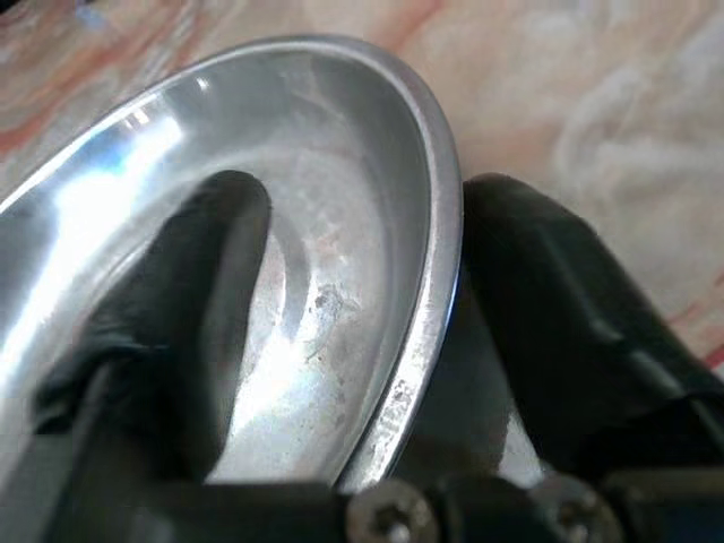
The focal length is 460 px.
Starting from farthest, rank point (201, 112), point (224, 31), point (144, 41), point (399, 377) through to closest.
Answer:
point (144, 41) → point (224, 31) → point (201, 112) → point (399, 377)

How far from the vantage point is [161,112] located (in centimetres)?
17.6

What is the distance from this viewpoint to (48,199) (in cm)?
17.9

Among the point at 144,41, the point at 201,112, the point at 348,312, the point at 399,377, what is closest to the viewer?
the point at 399,377

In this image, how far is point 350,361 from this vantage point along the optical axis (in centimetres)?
11.3

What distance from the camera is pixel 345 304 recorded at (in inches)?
4.84

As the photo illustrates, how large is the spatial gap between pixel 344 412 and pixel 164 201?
12.7cm

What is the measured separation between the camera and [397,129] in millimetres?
115

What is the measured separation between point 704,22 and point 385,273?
112 millimetres

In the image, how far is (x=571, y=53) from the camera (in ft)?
0.452

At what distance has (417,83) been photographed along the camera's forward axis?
11.5 centimetres

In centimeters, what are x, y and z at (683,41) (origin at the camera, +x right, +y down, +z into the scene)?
(8.9, -6.1, 12.3)

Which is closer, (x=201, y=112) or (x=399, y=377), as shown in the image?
(x=399, y=377)

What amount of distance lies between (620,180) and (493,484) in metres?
0.088

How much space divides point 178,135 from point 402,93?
107 mm

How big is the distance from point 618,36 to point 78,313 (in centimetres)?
21.2

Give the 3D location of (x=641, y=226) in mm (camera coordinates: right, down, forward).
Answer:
(63, -8, 100)

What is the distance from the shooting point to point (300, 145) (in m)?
0.158

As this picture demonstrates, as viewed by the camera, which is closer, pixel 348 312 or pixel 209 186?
pixel 209 186

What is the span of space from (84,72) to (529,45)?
0.340 meters

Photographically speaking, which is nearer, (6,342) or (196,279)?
(196,279)

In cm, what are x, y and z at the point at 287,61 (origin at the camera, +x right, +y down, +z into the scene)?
(-2.3, -6.6, 14.8)

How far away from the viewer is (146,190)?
0.186m
